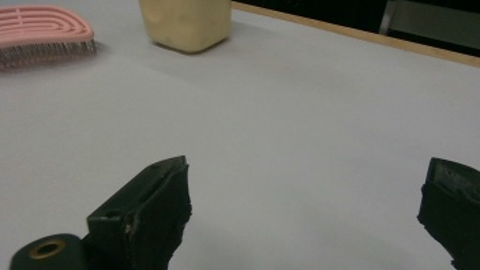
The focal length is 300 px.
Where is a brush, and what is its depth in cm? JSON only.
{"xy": [33, 32], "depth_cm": 28.7}
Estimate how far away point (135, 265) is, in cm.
6.4
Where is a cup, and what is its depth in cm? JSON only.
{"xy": [184, 19], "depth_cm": 31.0}
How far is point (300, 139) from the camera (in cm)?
23.7
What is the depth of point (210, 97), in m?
0.276
